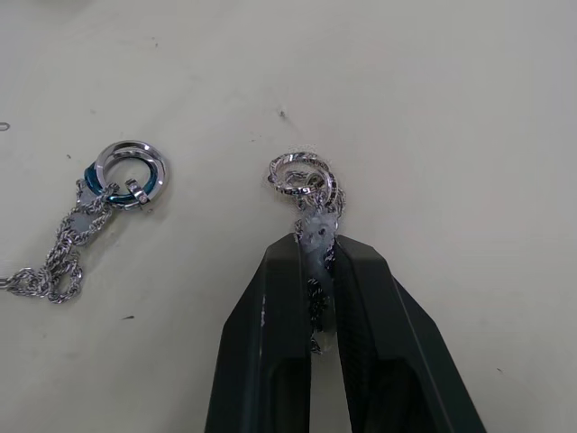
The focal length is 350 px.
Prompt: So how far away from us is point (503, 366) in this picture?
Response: 9.0 centimeters.

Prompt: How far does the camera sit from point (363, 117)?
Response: 11.8 centimeters.

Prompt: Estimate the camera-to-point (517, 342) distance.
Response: 9.3 centimeters.

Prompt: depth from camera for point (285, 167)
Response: 10.8 centimeters.

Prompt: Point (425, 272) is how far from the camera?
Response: 9.8 centimeters.

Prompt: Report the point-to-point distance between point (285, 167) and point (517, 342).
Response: 8.0 centimeters.

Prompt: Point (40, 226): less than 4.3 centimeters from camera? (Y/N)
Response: N.

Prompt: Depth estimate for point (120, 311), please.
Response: 9.0 centimeters.

